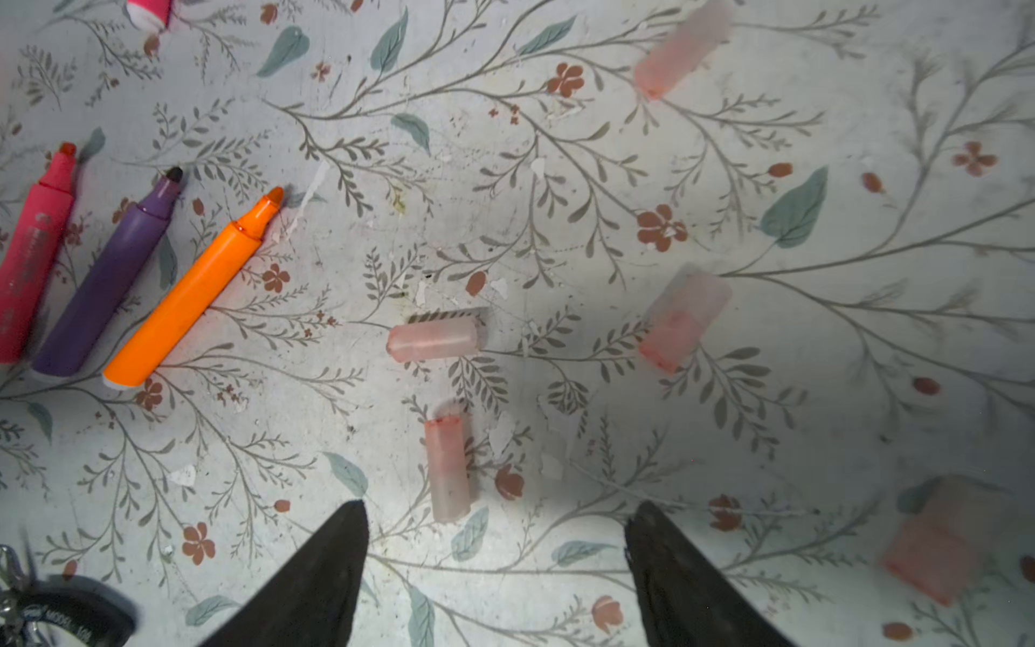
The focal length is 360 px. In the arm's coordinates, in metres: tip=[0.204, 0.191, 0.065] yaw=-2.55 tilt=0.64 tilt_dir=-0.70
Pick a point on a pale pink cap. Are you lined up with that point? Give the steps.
Pale pink cap: pixel (443, 432)
Spot straight below the gripper: (521, 467)
Error right in the image ≈ -0.030 m
Error up in the image ≈ 0.014 m
Image right, in the arm's axes = (cos(yaw), sin(yaw)) = (cos(-2.55), sin(-2.55)) = (-0.830, -0.558)
Image up, in the arm's axes = (-sin(yaw), cos(yaw)) = (0.558, -0.830)
Move = error right · image right + error up · image up = -0.030 · (-0.830, -0.558) + 0.014 · (0.558, -0.830) = (0.033, 0.005) m
Goal = tip + move = (0.204, 0.191) + (0.033, 0.005) = (0.237, 0.196) m
Distance to move = √(0.033² + 0.005²) = 0.033 m
Lined up (within 0.02 m)? 0.033 ≥ 0.02, so no
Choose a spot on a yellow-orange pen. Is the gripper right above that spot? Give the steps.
Yellow-orange pen: pixel (185, 304)
Spot straight below the gripper: (521, 467)
Error right in the image ≈ -0.160 m
Error up in the image ≈ 0.067 m
Image right, in the arm's axes = (cos(yaw), sin(yaw)) = (cos(-2.55), sin(-2.55)) = (-0.830, -0.558)
Image up, in the arm's axes = (-sin(yaw), cos(yaw)) = (0.558, -0.830)
Move = error right · image right + error up · image up = -0.160 · (-0.830, -0.558) + 0.067 · (0.558, -0.830) = (0.170, 0.034) m
Goal = tip + move = (0.204, 0.191) + (0.170, 0.034) = (0.374, 0.225) m
Distance to move = √(0.170² + 0.034²) = 0.173 m
Lined up (within 0.02 m)? 0.173 ≥ 0.02, so no
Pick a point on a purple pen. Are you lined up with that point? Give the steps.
Purple pen: pixel (70, 342)
Spot straight below the gripper: (521, 467)
Error right in the image ≈ -0.230 m
Error up in the image ≈ 0.051 m
Image right, in the arm's axes = (cos(yaw), sin(yaw)) = (cos(-2.55), sin(-2.55)) = (-0.830, -0.558)
Image up, in the arm's axes = (-sin(yaw), cos(yaw)) = (0.558, -0.830)
Move = error right · image right + error up · image up = -0.230 · (-0.830, -0.558) + 0.051 · (0.558, -0.830) = (0.219, 0.086) m
Goal = tip + move = (0.204, 0.191) + (0.219, 0.086) = (0.423, 0.277) m
Distance to move = √(0.219² + 0.086²) = 0.235 m
Lined up (within 0.02 m)? 0.235 ≥ 0.02, so no
